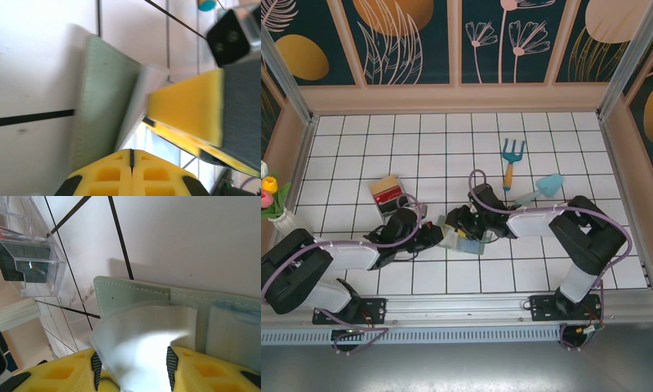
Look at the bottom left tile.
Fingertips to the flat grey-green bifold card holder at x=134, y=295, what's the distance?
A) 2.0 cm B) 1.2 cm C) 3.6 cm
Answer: C)
